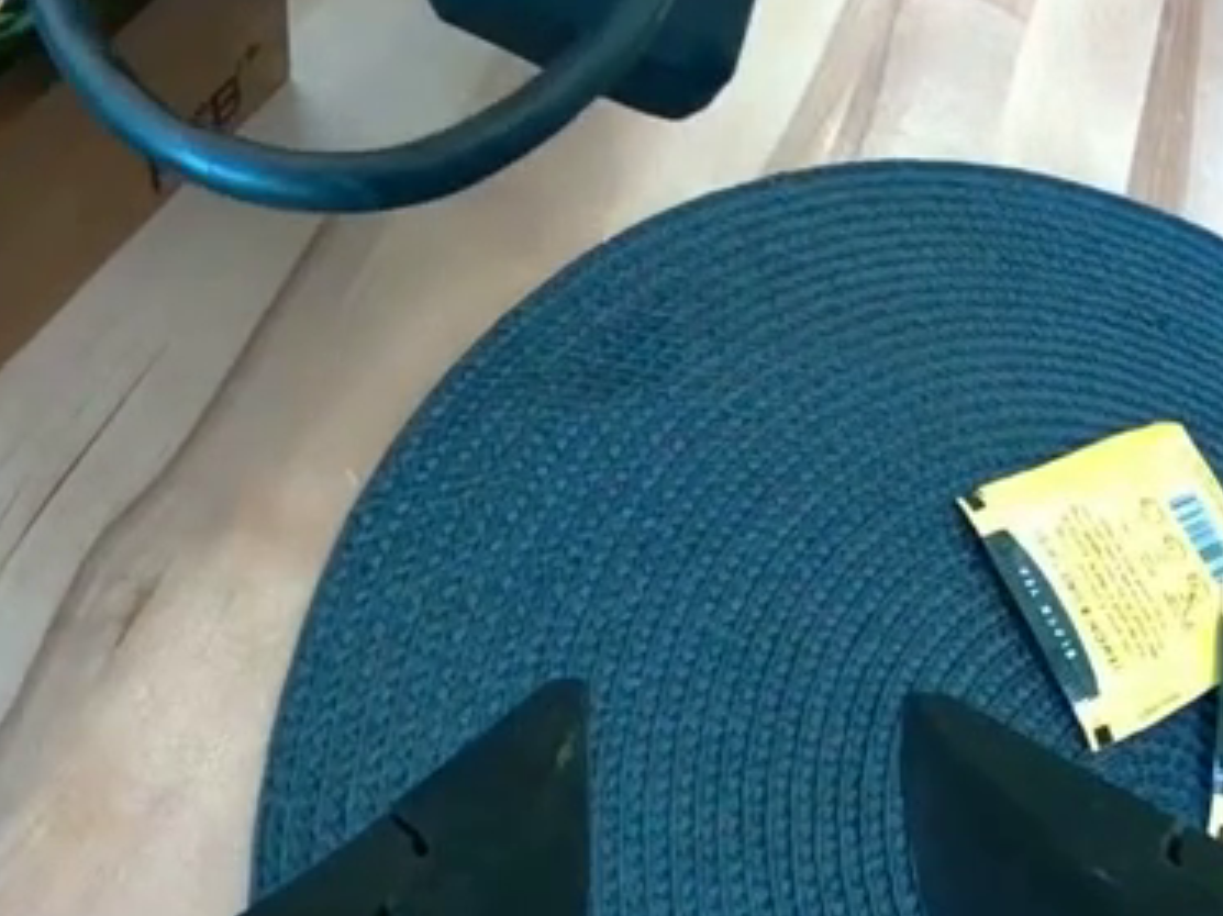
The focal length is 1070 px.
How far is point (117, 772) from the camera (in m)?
0.184
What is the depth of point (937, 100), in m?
0.308
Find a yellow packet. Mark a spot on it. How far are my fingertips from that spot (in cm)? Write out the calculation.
Where the fingertips would meet: pixel (764, 734), depth ~ 11.0 cm
Yellow packet: pixel (1112, 535), depth ~ 25.9 cm
Ahead = object depth - fingertip depth = 25.9 - 11.0 = 14.9 cm
Right of the fingertips ~ 9.9 cm
Down from the fingertips ~ -2.2 cm
Total distance = sqrt(ahead**2 + right**2 + down**2) = sqrt(14.9**2 + 9.9**2 + (-2.2)**2) = 18.0 cm
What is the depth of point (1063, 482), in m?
0.263
